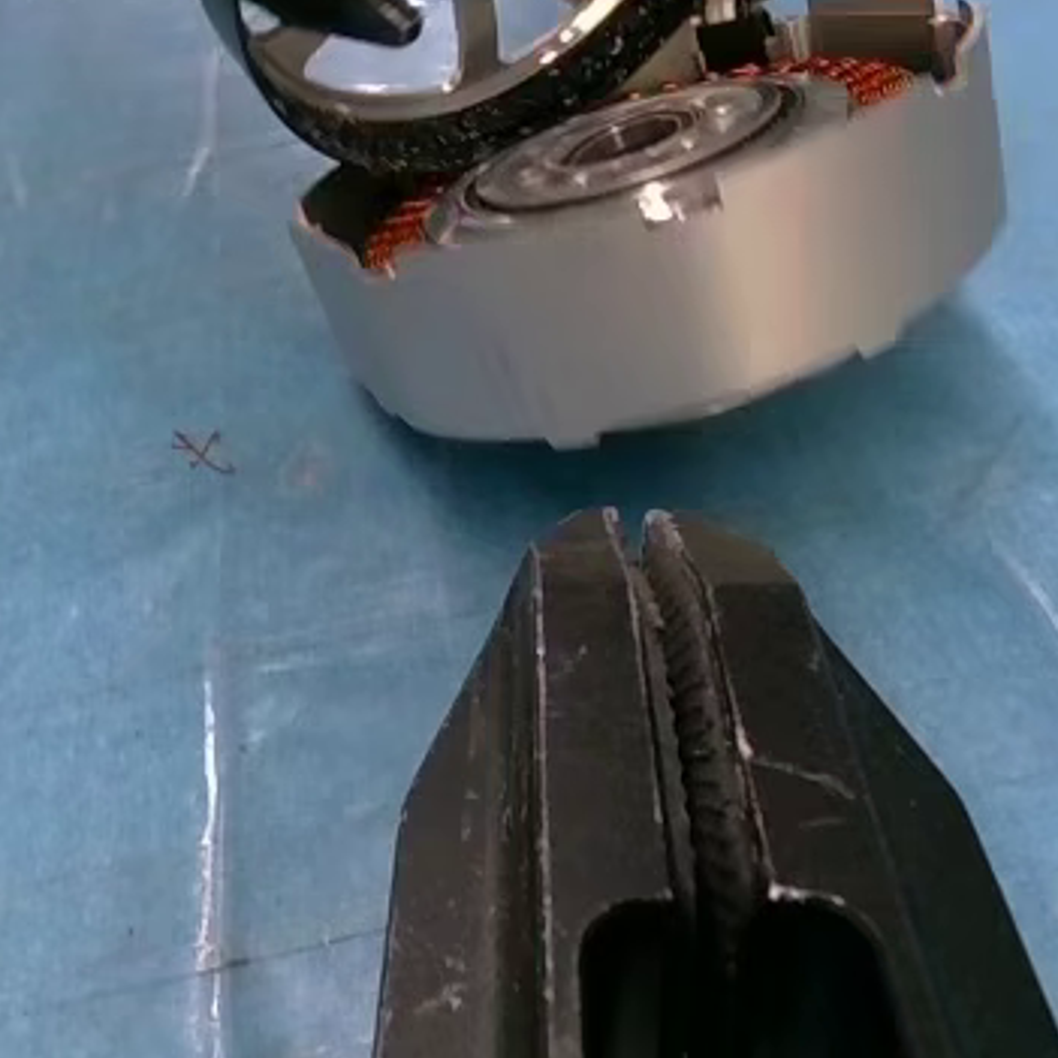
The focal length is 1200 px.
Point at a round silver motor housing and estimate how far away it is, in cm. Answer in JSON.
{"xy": [679, 254], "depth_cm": 12.8}
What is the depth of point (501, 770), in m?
0.070
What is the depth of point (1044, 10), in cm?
24.9
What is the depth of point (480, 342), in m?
0.138
